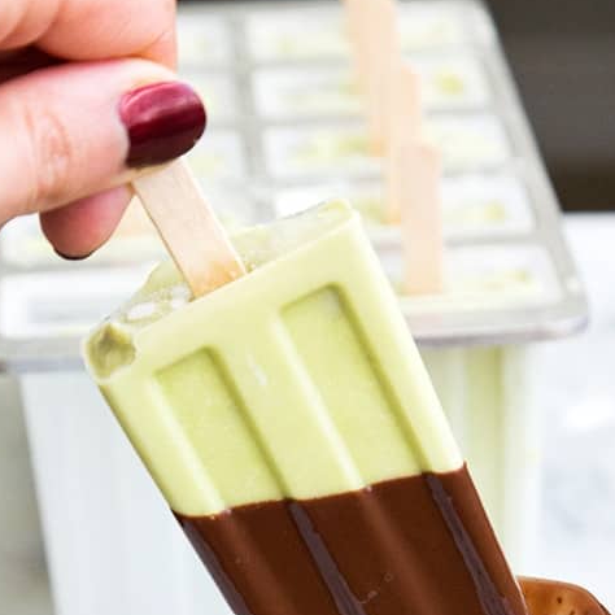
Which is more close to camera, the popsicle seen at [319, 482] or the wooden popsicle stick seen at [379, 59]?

the popsicle

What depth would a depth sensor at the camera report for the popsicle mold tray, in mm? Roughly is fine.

701 mm

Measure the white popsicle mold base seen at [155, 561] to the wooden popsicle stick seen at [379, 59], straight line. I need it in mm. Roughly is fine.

150 mm

